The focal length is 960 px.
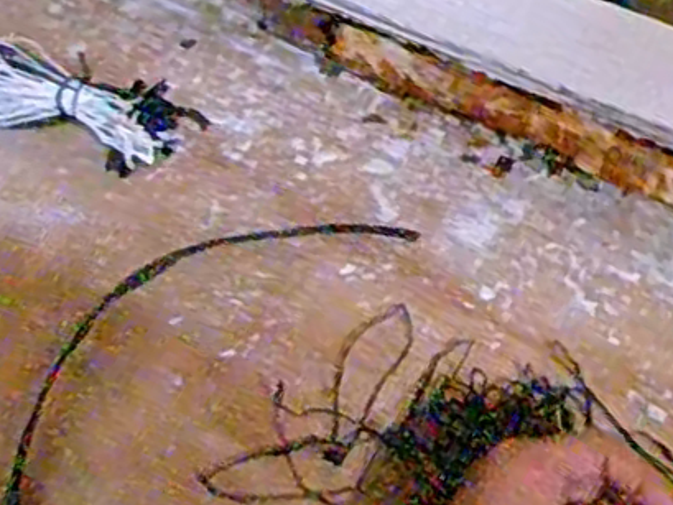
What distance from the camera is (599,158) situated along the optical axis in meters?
0.63

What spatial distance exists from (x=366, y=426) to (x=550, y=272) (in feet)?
0.53

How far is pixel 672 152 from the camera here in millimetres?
604

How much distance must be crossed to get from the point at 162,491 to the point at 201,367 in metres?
0.08

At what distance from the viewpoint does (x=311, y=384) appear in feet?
1.73

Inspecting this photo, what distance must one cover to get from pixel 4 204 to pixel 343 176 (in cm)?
21.9

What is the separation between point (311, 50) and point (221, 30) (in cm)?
7.8

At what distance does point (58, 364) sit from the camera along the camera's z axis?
53.3 cm

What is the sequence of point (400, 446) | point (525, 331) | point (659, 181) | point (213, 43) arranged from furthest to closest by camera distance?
point (213, 43)
point (659, 181)
point (525, 331)
point (400, 446)

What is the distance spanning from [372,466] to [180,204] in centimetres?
22.3

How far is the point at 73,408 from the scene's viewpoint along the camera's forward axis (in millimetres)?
514

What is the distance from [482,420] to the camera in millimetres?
506

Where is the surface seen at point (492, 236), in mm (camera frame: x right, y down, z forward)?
(101, -11, 613)

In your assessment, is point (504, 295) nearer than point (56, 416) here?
No

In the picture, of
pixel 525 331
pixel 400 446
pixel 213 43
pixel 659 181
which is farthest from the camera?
pixel 213 43

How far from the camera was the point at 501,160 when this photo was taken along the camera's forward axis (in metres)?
0.66

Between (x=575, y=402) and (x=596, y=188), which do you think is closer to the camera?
(x=575, y=402)

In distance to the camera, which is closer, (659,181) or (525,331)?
(525,331)

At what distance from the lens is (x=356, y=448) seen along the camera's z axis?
1.646 ft

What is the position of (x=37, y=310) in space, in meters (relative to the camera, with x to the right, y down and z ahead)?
(-0.173, 0.033, 0.557)

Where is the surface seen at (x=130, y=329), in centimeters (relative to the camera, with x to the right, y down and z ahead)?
(-11.8, 4.4, 55.2)

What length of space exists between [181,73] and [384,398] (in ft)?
1.04

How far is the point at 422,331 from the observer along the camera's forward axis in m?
0.56
